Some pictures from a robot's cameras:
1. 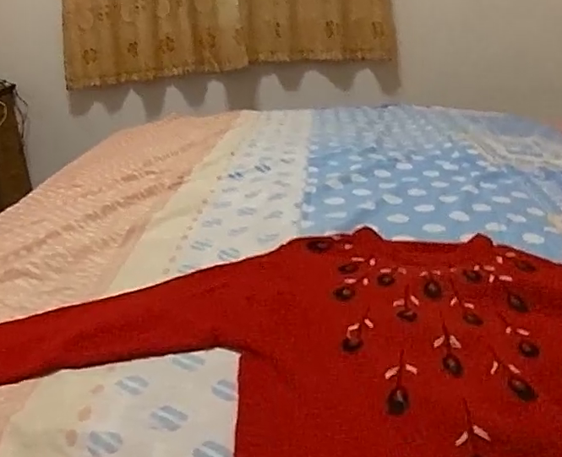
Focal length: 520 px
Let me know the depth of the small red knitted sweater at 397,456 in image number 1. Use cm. 31.7 centimetres.
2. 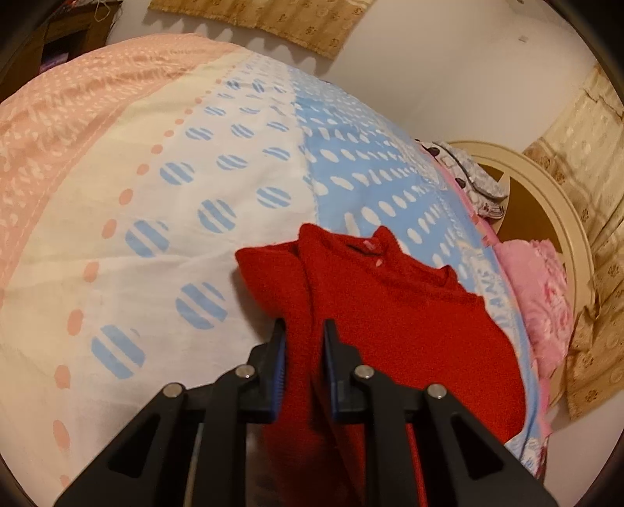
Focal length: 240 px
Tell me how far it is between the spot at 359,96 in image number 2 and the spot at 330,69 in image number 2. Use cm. 35.8 centimetres.
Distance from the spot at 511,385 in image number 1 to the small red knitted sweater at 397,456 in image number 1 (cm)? 11.9 centimetres.
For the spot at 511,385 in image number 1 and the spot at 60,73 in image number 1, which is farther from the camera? The spot at 60,73 in image number 1.
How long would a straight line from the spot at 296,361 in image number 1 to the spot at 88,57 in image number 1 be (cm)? 231.6 centimetres.
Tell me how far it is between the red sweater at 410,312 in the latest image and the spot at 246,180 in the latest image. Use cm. 18.8 centimetres.
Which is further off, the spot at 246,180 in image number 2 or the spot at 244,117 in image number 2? The spot at 244,117 in image number 2.
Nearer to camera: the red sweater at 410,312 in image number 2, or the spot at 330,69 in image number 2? The red sweater at 410,312 in image number 2.
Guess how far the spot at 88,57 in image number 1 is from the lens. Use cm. 230.5 centimetres.
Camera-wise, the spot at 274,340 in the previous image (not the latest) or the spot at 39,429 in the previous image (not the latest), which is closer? The spot at 39,429 in the previous image (not the latest).
